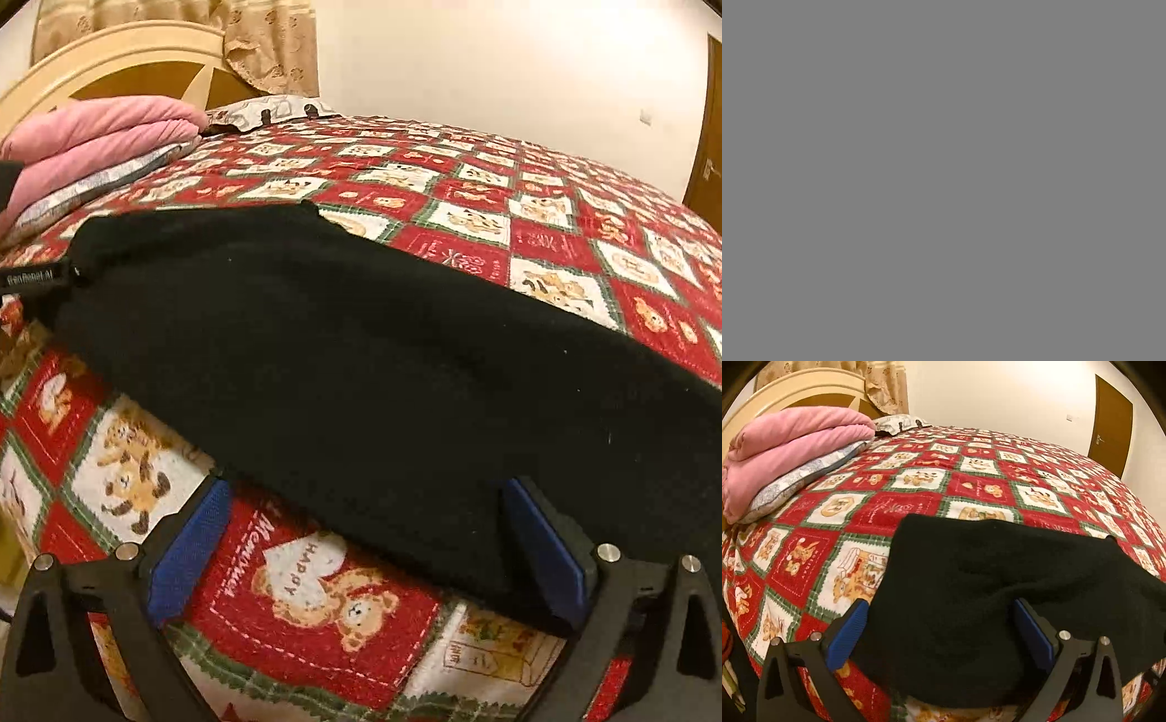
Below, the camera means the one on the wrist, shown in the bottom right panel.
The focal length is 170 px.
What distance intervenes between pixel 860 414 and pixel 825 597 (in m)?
0.61

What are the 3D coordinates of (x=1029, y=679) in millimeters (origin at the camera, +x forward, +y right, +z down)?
(67, 52, 75)

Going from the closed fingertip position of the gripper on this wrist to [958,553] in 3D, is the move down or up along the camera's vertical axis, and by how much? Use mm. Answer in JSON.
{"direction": "up", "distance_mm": 33}

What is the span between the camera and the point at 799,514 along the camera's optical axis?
202 millimetres

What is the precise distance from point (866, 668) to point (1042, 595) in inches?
4.94

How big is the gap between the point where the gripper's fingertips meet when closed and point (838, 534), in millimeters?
129

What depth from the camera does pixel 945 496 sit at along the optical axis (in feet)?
0.69

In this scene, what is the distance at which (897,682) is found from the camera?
73mm

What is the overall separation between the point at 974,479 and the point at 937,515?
0.409 feet

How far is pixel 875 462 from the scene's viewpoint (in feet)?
1.21

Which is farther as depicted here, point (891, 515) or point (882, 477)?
point (882, 477)

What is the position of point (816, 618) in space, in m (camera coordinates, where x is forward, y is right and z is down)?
(0.106, -0.102, 0.056)

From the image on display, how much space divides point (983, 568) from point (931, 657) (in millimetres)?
67

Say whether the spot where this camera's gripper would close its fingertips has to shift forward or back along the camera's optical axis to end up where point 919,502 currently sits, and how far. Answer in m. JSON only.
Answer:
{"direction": "forward", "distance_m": 0.071}

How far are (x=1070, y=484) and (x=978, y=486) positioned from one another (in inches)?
11.75

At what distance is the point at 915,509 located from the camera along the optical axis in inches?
7.50

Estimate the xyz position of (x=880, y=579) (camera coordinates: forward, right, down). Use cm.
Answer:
(12.8, -4.6, 2.3)

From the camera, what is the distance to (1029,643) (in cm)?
7.4

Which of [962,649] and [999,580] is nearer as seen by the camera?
[962,649]

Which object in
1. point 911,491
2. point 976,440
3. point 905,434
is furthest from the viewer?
point 905,434

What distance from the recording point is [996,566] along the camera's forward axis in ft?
0.37

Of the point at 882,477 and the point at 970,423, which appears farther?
the point at 970,423

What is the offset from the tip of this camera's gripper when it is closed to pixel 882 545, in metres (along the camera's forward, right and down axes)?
(0.023, -0.053, -0.040)

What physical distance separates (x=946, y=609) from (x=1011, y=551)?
6.3 centimetres

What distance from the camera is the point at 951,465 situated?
0.30 metres

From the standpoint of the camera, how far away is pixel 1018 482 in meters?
0.26

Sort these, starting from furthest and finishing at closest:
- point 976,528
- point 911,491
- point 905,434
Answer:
point 905,434 > point 911,491 > point 976,528
